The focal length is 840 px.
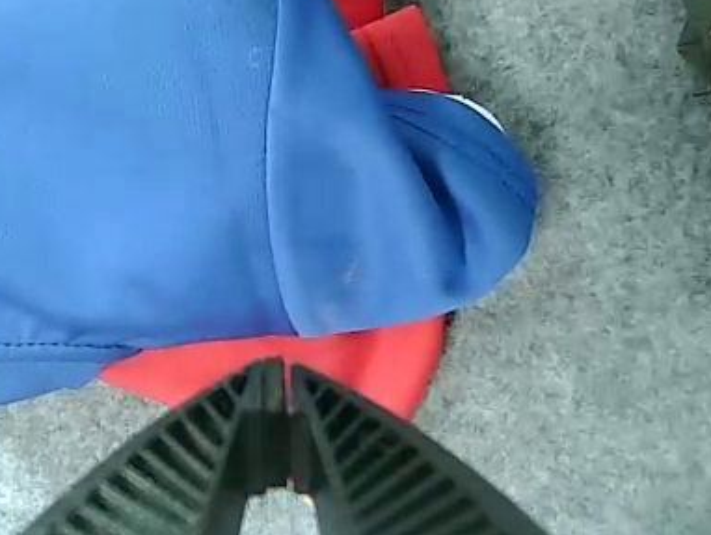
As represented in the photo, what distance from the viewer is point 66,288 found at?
8.72 inches

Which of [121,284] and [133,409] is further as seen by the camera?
[133,409]

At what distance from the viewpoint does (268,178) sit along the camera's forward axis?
0.665 feet

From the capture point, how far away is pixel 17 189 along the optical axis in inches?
8.25

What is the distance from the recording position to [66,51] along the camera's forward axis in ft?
0.646

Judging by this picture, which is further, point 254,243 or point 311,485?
point 254,243

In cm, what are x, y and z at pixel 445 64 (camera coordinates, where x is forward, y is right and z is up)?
(26.2, 2.8, 6.4)

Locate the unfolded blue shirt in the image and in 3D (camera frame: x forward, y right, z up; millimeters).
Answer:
(19, 109), at (203, -82, 39)

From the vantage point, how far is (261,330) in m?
0.241

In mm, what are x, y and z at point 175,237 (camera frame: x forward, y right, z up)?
(211, -45, 8)

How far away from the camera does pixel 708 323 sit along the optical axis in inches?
9.75

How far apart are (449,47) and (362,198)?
0.077 m

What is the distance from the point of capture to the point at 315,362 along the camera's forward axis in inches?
9.84

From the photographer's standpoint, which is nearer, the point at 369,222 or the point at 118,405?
the point at 369,222

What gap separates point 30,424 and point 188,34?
17.3cm

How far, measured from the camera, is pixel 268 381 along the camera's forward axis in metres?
0.129

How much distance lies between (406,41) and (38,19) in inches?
4.03

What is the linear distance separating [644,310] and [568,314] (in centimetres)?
2.2
